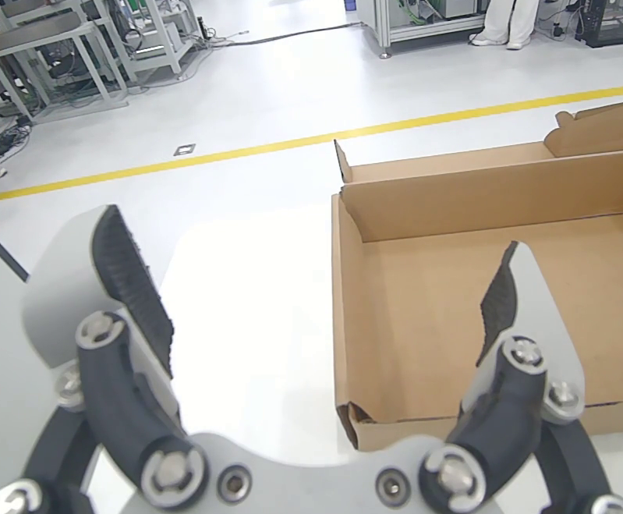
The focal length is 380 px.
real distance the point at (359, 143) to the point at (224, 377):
1.81 m.
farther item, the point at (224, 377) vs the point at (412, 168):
The point at (412, 168).
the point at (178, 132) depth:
2.47 m.
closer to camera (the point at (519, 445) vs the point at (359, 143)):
The point at (519, 445).
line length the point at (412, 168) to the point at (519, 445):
0.54 m.
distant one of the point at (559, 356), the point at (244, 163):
The point at (244, 163).
